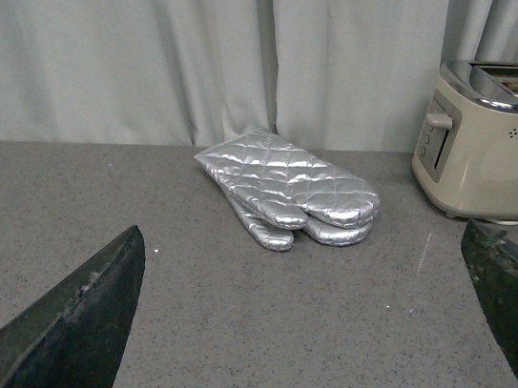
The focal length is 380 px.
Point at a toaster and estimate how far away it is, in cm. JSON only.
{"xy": [490, 156], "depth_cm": 47.0}
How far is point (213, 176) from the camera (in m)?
0.568
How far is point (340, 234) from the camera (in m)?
0.481
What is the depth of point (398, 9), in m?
0.556
